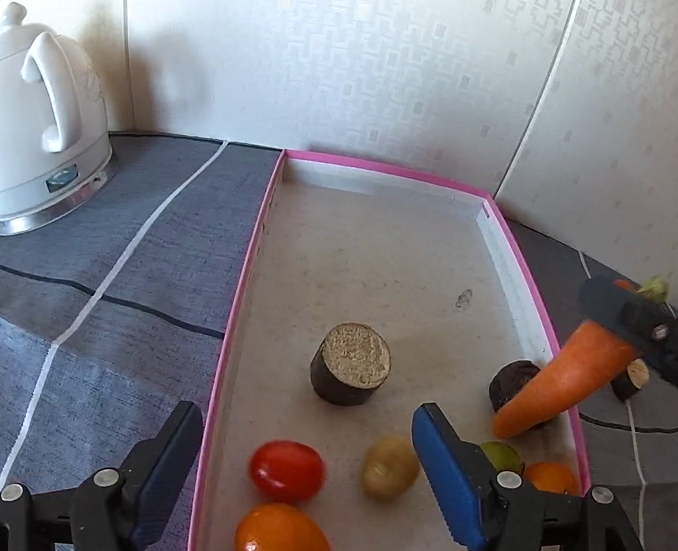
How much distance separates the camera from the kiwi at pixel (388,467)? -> about 12.8 cm
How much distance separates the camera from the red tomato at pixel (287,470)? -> about 12.0 cm
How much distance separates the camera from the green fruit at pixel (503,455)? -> about 13.2 cm
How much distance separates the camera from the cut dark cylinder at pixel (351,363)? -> about 15.4 cm
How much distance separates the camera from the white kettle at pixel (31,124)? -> about 16.5 cm
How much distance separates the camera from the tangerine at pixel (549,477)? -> about 12.5 cm
